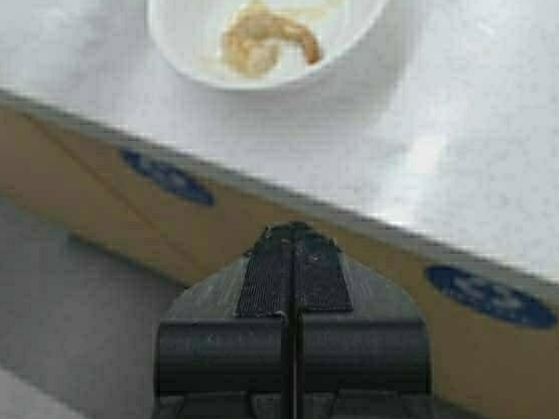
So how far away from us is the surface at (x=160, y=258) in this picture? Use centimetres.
104.7 centimetres
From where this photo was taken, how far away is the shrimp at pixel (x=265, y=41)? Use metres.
0.400 metres
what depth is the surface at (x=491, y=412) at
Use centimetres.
94.5 centimetres
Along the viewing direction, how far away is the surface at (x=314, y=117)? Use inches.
15.1 inches
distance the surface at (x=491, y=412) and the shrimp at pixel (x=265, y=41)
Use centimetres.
75.1 centimetres
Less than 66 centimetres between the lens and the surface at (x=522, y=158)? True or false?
true
